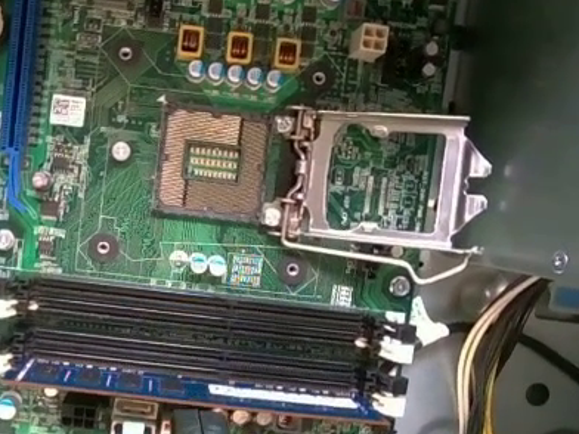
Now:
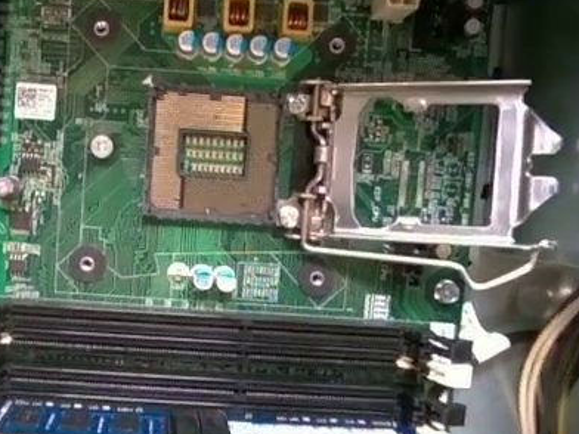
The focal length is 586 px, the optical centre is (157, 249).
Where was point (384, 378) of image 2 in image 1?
[345, 355]
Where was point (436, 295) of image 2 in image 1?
[391, 289]
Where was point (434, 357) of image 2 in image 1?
[386, 339]
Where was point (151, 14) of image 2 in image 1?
[167, 44]
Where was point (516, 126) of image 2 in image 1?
[458, 153]
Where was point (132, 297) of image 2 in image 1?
[139, 277]
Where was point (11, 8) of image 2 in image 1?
[51, 32]
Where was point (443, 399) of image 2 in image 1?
[392, 373]
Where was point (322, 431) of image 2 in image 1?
[291, 396]
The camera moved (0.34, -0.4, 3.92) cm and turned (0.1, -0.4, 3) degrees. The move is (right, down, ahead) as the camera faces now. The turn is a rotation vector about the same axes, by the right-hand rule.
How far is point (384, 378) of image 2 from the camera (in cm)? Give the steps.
Match in image 1: (345, 355)
Lens distortion: small
Without the rotation = (345, 355) rotated by (-0.1, 0.4, -3) degrees = (355, 346)
Parallax in y = 346 - 378 = -32 px
Pixels from centre = 346 - 249 = 97 px
Depth = (focal length * move down - pixels from centre * move ahead) / parallax = (586 * (-0.4) - 97 * 3.92) / (-32) = (-234.4 - 380.24) / (-32) = -614.64 / (-32) = 19.2 cm
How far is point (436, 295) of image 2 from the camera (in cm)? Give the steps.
Match in image 1: (391, 289)
Lens distortion: small
Without the rotation = (391, 289) rotated by (-0.1, 0.4, -3) degrees = (398, 278)
Parallax in x = 398 - 436 = -38 px
Pixels from centre = 398 - 157 = 241 px
Depth = (focal length * move right - pixels from centre * move ahead) / parallax = (586 * 0.34 - 241 * 3.92) / (-38) = (199.24 - 944.72) / (-38) = -745.48 / (-38) = 19.6 cm
